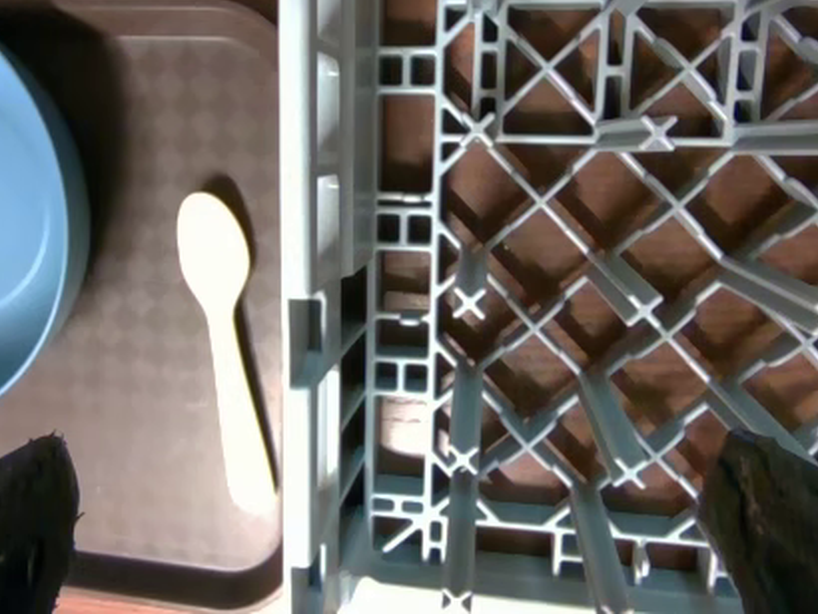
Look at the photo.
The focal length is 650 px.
Operator: How far must I translate sideways so my jaws align with the spoon at pixel (x=212, y=238)?
[A] 3 inches right [B] 3 inches left
Robot: [B]
Operator: Advance the TCP 12 inches along its approach direction: would it remain short of the spoon at pixel (x=212, y=238)?
[A] No [B] Yes
Robot: [A]
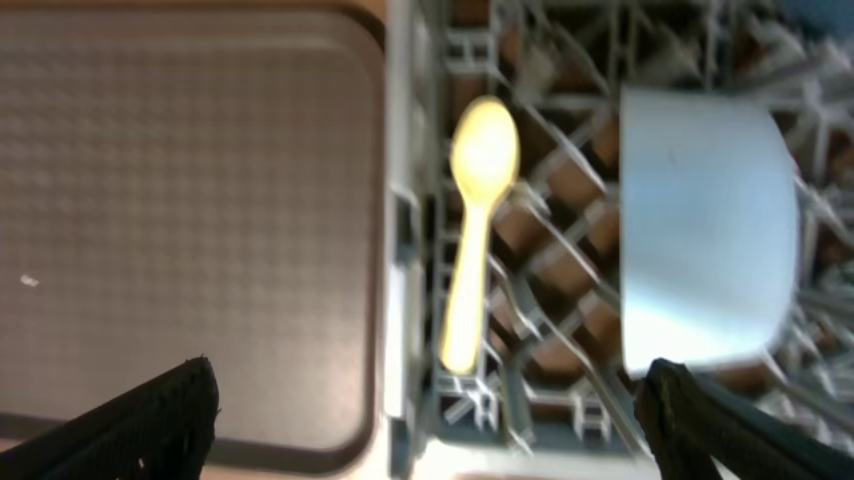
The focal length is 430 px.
Operator: Advance the TCP 10 inches along its approach direction: would it remain short of the smooth yellow spoon at pixel (x=485, y=147)?
[A] Yes [B] No
Robot: [B]
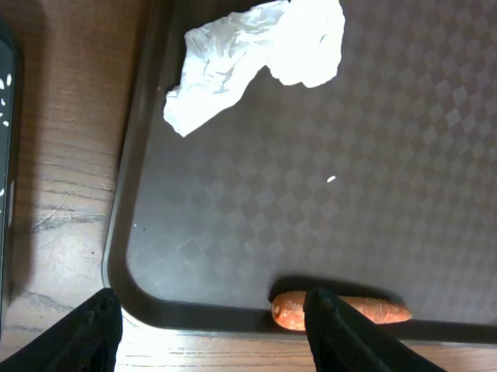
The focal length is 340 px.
Operator: Advance the TCP 10 inches along its approach direction: would it remain short of the carrot at pixel (x=381, y=311)?
[A] Yes [B] No
Robot: [B]
